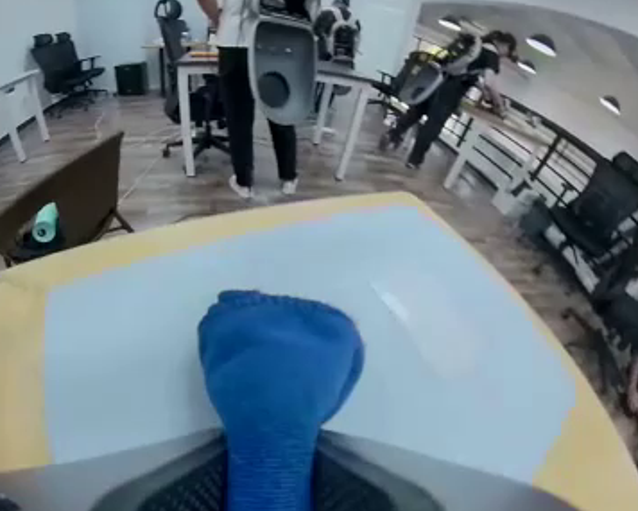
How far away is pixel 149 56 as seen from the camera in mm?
3422

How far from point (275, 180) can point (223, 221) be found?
1.72 metres

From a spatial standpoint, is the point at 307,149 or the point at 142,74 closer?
the point at 307,149

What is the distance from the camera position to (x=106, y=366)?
15.2cm

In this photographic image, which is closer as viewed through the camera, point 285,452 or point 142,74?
point 285,452

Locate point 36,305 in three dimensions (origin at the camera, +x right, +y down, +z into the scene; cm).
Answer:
(-26.5, 3.9, 17.1)

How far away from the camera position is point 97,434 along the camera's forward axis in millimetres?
118

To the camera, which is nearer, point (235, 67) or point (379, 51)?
point (235, 67)

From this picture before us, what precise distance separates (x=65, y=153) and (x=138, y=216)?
5.054 feet

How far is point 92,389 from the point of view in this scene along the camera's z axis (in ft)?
0.45

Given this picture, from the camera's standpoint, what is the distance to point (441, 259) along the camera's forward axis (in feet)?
1.08

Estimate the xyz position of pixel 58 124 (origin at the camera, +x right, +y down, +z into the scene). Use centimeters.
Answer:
(-314.6, -179.5, 234.3)

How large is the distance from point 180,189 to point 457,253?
5.696 feet

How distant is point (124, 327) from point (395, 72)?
5927mm

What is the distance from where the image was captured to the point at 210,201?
5.209 ft

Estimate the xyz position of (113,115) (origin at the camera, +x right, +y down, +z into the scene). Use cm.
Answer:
(-240.7, -181.0, 259.8)

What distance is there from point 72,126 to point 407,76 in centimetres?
494.8

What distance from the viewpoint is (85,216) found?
61.6 centimetres

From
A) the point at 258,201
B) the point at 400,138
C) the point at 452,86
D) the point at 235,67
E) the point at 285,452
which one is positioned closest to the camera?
the point at 285,452

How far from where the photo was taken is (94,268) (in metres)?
0.22

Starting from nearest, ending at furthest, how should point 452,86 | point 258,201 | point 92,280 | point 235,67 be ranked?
point 92,280, point 235,67, point 258,201, point 452,86

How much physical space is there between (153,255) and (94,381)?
138mm

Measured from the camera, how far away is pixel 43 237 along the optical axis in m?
0.54
